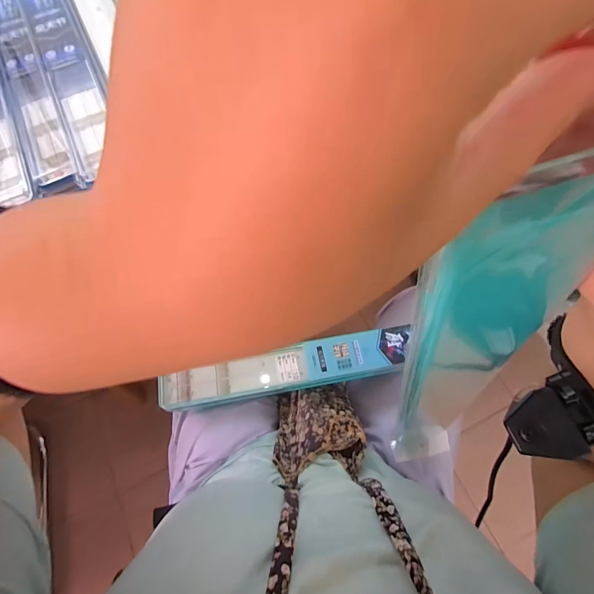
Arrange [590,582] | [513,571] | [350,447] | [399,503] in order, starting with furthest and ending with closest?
[350,447]
[399,503]
[513,571]
[590,582]

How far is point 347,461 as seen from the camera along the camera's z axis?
439mm

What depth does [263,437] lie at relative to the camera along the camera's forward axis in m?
0.471

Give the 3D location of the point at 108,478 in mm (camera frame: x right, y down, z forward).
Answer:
(-561, 542, 1060)

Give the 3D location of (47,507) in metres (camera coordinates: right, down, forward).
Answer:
(-0.728, 0.613, 1.034)

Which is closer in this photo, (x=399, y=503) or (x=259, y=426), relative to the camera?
(x=399, y=503)

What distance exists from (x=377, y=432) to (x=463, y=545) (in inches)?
9.13

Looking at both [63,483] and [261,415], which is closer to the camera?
[261,415]

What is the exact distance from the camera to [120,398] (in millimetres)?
1116

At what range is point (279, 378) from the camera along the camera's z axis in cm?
48.8

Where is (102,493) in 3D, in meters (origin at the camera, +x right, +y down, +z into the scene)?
(-0.573, 0.579, 1.046)

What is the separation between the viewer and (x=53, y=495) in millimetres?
1040

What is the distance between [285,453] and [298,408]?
0.070 m

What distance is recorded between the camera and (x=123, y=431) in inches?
43.26

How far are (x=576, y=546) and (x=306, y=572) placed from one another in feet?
0.567

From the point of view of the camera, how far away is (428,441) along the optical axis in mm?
475

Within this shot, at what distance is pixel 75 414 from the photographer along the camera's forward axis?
110.2cm

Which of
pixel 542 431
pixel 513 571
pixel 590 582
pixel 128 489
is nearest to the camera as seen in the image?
pixel 542 431

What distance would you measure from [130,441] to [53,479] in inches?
9.20

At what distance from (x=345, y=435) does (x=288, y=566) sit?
0.233 m

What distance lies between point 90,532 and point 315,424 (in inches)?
37.80

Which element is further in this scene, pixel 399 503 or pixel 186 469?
pixel 186 469

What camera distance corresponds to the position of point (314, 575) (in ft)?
0.757
